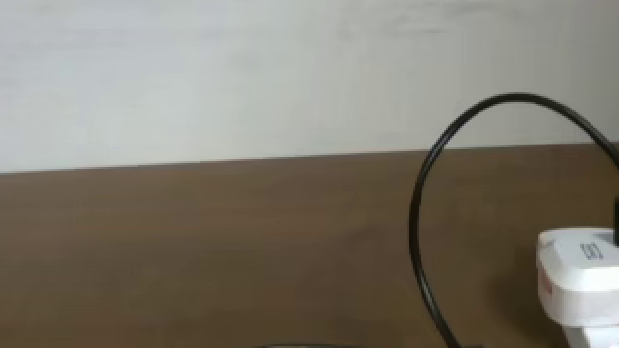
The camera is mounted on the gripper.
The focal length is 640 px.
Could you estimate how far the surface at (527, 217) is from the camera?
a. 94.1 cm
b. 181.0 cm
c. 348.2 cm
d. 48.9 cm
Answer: d.
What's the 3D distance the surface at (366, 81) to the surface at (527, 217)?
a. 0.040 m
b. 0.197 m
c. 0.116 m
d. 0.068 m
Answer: b.
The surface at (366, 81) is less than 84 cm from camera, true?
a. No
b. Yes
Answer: b.
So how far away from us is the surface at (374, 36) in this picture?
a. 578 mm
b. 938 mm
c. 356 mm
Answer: a.
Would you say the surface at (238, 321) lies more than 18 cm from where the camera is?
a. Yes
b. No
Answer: a.
